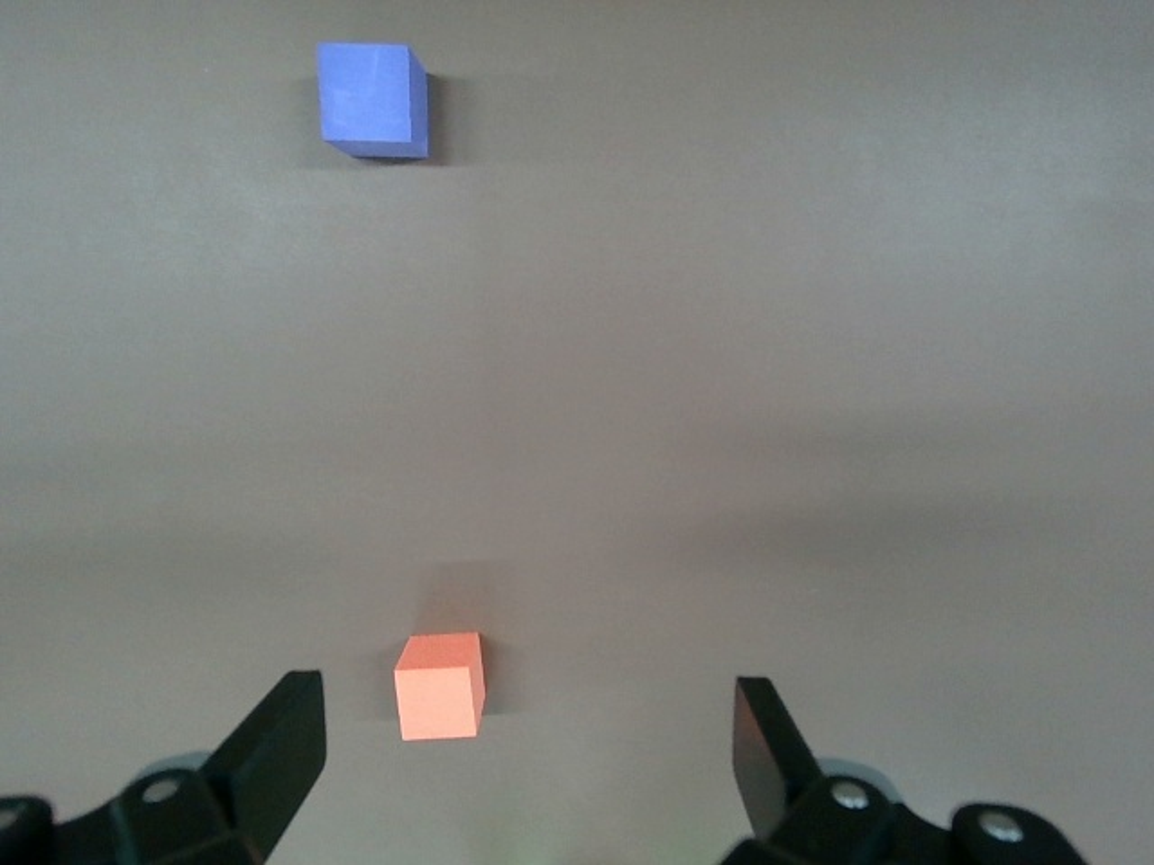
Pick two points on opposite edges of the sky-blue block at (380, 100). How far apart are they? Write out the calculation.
Actual size ≈ 7.0 cm
Edge pixels: (320, 100), (426, 100)
Apparent size = 426 − 320 = 106 px
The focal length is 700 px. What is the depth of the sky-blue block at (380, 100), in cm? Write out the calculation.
Depth = focal length × actual size / apparent size = 700 × 7.0 / 106 = 46.2 cm
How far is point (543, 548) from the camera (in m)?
0.588
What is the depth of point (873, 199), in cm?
53.3
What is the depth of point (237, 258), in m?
0.531
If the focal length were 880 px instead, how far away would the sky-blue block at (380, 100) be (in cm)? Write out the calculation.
Depth = focal length × actual size / apparent size = 880 × 7.0 / 106 = 58.1 cm
